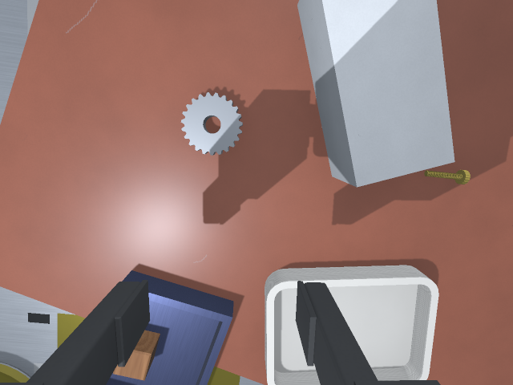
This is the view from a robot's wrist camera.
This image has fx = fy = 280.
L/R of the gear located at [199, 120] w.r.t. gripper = left
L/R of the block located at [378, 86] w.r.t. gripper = right
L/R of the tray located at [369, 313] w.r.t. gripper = right
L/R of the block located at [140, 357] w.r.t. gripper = left
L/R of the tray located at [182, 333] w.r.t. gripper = left
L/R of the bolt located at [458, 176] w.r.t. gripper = right
